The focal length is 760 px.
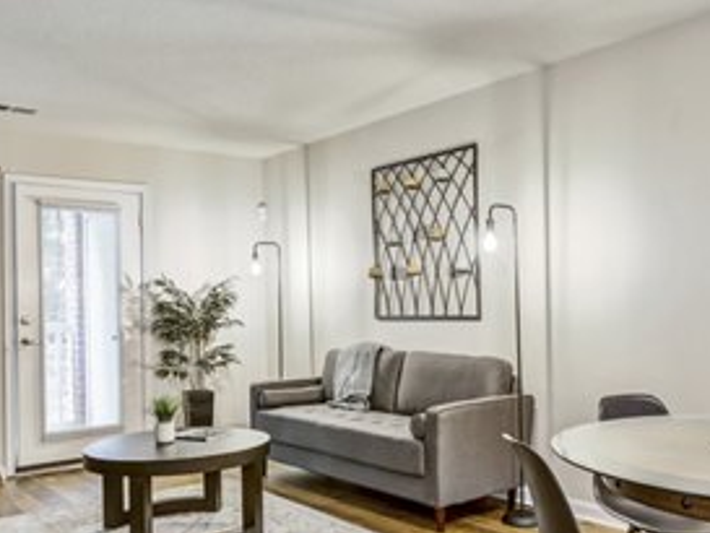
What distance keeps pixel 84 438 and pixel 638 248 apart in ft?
13.9

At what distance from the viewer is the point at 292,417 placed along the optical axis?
4.92 meters

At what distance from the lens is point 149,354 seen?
20.1 ft

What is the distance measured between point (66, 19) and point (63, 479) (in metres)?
3.06

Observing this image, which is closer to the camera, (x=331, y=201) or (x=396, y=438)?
(x=396, y=438)

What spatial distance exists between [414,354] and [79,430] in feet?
8.73

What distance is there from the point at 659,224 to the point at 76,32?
294 centimetres

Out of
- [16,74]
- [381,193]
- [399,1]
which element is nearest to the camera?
[399,1]

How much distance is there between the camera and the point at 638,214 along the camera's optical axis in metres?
3.76

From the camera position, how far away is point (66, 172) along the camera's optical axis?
19.4ft

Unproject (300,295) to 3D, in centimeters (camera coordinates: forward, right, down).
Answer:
(639, -43, 26)

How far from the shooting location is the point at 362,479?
14.1ft

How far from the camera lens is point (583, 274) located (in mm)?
4025

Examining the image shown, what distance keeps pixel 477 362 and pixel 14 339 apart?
130 inches

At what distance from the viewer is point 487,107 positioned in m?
4.70

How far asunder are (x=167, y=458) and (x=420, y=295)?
231cm

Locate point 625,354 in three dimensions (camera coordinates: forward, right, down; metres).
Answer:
(3.77, 1.40, 0.46)

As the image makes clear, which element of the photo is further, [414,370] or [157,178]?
[157,178]

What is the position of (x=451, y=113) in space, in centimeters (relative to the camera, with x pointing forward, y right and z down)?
(496, 63, -96)

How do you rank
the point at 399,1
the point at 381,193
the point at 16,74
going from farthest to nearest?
the point at 381,193 → the point at 16,74 → the point at 399,1

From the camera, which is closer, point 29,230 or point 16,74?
point 16,74

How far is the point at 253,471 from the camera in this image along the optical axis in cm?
365

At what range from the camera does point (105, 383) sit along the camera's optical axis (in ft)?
19.5
